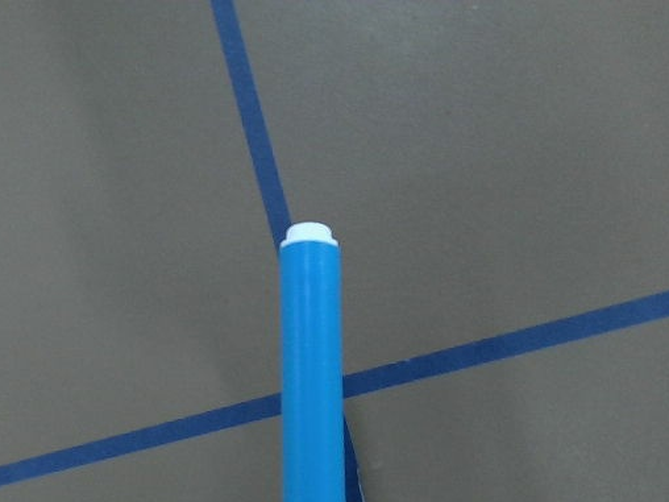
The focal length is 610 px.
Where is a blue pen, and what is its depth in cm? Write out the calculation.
Position in the image: (310, 262)
Edges: (283, 428), (341, 427)
Apparent size = √((341 - 283)² + (428 - 427)²) = 58 px
Real size ≈ 1.4 cm
Distance = focal length · real size / apparent size = 610 · 1.4 / 58 = 14.7 cm
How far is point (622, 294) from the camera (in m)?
0.245
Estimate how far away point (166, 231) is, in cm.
28.4
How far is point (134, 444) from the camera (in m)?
0.292
